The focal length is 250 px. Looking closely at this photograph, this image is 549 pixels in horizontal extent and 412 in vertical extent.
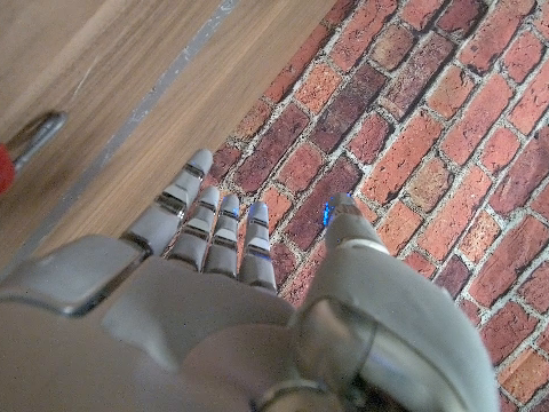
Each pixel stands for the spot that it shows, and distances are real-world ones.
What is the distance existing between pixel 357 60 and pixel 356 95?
0.068 meters

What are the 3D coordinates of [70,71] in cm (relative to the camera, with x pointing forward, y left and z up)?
(14.5, 12.6, 7.6)

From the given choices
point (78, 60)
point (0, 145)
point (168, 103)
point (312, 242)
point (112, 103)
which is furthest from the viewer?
point (312, 242)

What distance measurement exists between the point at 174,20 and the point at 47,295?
0.697 feet

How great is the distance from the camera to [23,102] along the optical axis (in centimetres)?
13.1

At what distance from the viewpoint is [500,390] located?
1.723ft

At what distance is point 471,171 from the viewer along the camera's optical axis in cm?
53.8

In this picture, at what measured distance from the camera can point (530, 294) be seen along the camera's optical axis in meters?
0.534

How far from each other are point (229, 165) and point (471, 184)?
0.468 metres

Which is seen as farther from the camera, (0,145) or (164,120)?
(164,120)

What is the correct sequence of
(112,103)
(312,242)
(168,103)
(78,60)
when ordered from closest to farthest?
(78,60)
(112,103)
(168,103)
(312,242)

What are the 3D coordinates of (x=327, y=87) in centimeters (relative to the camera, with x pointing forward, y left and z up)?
(53.1, -10.3, 21.7)

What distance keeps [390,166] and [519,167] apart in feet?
0.811

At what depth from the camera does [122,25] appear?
0.159 metres

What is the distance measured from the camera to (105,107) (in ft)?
0.605

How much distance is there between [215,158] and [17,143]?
0.364 m

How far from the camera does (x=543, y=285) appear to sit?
1.747ft

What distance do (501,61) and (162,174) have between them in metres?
0.667

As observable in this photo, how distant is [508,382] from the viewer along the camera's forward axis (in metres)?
0.527

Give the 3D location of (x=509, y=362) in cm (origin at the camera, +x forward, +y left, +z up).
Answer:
(52.9, -44.1, -27.5)

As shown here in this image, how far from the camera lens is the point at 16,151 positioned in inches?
5.62

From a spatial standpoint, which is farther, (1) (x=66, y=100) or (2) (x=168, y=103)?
(2) (x=168, y=103)

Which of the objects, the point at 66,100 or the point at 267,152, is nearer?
the point at 66,100
